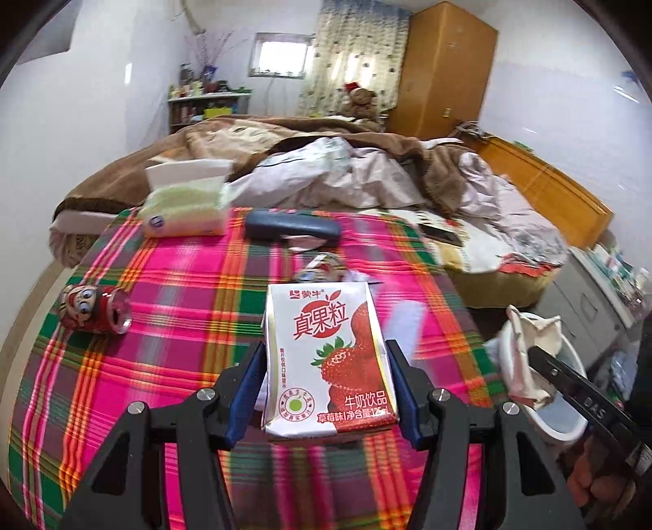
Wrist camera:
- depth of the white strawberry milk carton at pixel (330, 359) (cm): 9.5
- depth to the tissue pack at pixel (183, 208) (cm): 30.2
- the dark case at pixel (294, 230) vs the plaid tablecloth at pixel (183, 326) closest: plaid tablecloth
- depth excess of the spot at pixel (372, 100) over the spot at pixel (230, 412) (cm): 186.2
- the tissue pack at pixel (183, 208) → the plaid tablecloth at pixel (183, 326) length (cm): 17.5
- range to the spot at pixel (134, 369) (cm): 17.6
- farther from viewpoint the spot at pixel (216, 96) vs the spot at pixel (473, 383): spot at pixel (216, 96)
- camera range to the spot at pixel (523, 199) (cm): 94.3
